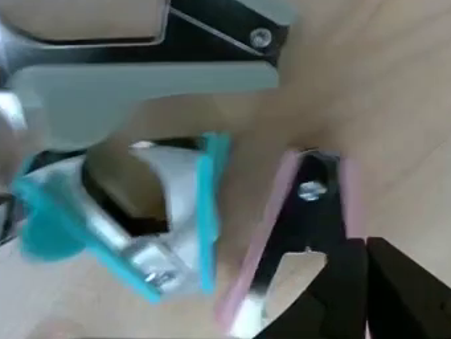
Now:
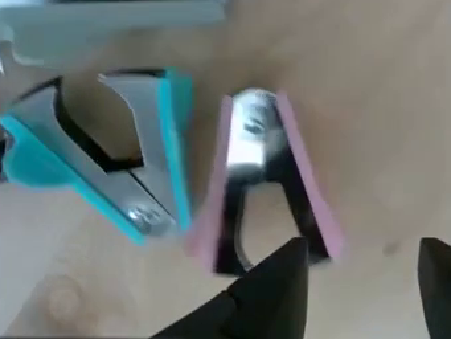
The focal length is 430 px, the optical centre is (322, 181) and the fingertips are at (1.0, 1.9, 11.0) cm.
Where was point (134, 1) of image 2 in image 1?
[179, 64]
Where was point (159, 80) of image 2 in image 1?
[199, 153]
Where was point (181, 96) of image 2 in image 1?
[219, 158]
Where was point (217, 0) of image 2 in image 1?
[272, 64]
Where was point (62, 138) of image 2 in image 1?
[84, 207]
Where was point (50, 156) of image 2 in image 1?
[70, 224]
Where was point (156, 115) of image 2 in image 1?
[191, 187]
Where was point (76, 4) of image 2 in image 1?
[114, 66]
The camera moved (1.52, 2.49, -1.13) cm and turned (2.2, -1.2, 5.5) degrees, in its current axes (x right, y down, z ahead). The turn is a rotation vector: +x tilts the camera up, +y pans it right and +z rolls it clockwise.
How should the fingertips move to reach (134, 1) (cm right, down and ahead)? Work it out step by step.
In image 1: (179, 64)
Lens distortion: small
With the camera's turn undone = (179, 64) rotated by (-2.2, 1.2, -5.5) degrees = (181, 96)
Disparity in y = 96 − 1 = 95 px
Pixels from centre = 96 − 181 = -85 px
Depth = (focal length × move down − pixels from centre × move ahead) / disparity = (430 × 2.49 − (-85) × (-1.13)) / 95 = (1070.7 − 96.05) / 95 = 974.65 / 95 = 10.3 cm
Right of the camera = (x − centre x) × depth / focal length = (134 − 322) × 10.3 / 430 = -4.5 cm
Down from the camera = (y − centre y) × depth / focal length = (1 − 181) × 10.3 / 430 = -4.3 cm
Offset = (right, down, depth) − fingertips = (-4.5, -4.3, 10.3) − (1.0, 1.9, 11.0) = (-5.5, -6.2, -0.7) cm
If I closed now, would that point be between the fingertips? no
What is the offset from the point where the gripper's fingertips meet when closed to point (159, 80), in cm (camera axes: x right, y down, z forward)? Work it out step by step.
In image 1: (199, 153)
Lens distortion: small
With the camera's turn undone = (199, 153) rotated by (-2.2, 1.2, -5.5) degrees = (208, 181)
Disparity in y = 181 − 80 = 101 px
Pixels from centre = 181 − 181 = 0 px
Depth = (focal length × move down − pixels from centre × move ahead) / disparity = (430 × 2.49 − 0 × (-1.13)) / 101 = (1070.7 − 0) / 101 = 1070.7 / 101 = 10.6 cm
Right of the camera = (x − centre x) × depth / focal length = (159 − 322) × 10.6 / 430 = -4.0 cm
Down from the camera = (y − centre y) × depth / focal length = (80 − 181) × 10.6 / 430 = -2.5 cm
Offset = (right, down, depth) − fingertips = (-4.0, -2.5, 10.6) − (1.0, 1.9, 11.0) = (-5.0, -4.4, -0.4) cm
If I closed now, would that point be between the fingertips? no
